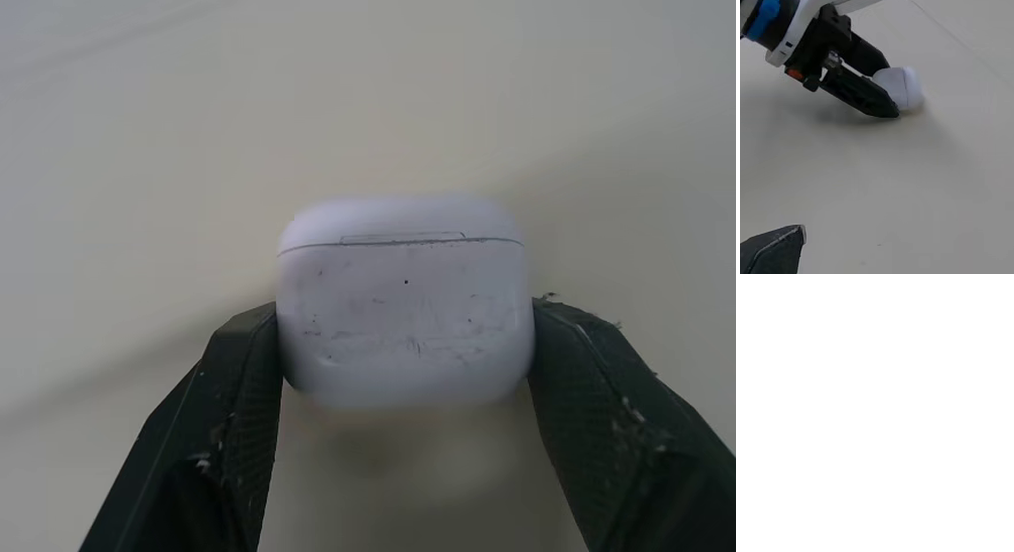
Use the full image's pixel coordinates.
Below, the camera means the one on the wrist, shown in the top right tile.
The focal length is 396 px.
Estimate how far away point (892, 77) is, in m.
0.366
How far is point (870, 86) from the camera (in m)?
0.337
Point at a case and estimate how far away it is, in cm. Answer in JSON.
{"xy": [901, 86], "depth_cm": 36.3}
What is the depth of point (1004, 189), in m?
0.307
